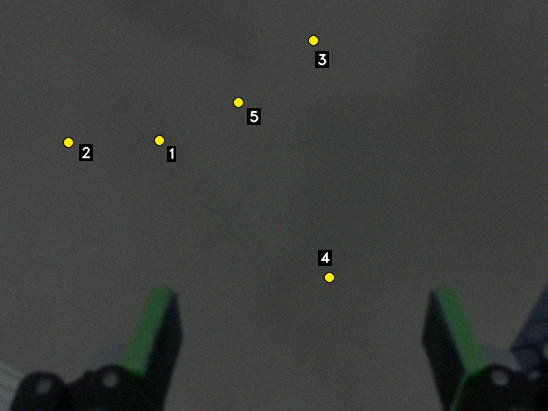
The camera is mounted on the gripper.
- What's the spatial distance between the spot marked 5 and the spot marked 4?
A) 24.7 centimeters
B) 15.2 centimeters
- B
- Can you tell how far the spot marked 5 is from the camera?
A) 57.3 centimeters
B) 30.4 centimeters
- B
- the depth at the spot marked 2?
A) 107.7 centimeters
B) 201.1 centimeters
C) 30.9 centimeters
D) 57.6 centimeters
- C
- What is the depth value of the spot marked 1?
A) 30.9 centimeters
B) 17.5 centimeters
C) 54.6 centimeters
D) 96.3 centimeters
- A
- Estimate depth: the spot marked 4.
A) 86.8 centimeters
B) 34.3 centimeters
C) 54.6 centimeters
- B
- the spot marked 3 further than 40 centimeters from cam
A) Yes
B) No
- B
